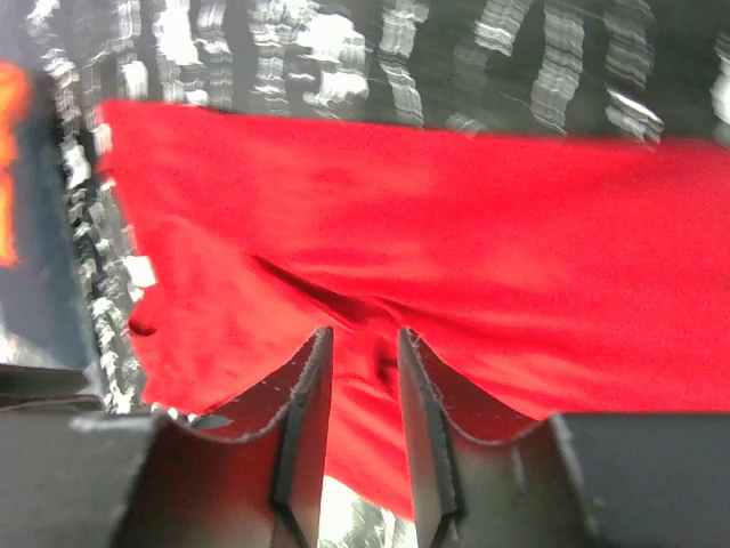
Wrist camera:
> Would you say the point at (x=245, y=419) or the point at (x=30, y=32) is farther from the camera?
the point at (x=30, y=32)
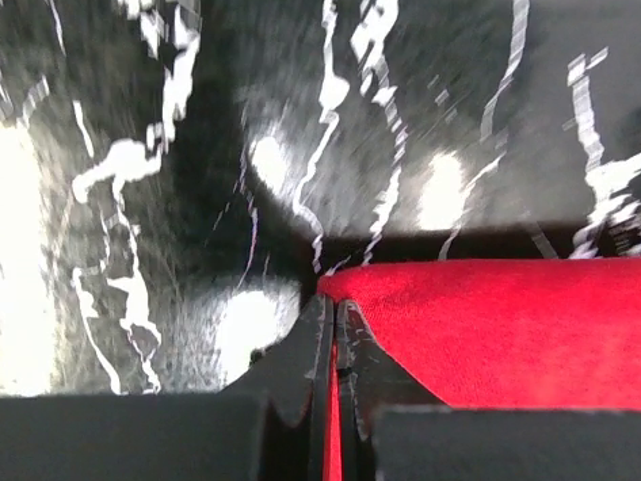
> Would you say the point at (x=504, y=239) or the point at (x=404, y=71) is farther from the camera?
the point at (x=504, y=239)
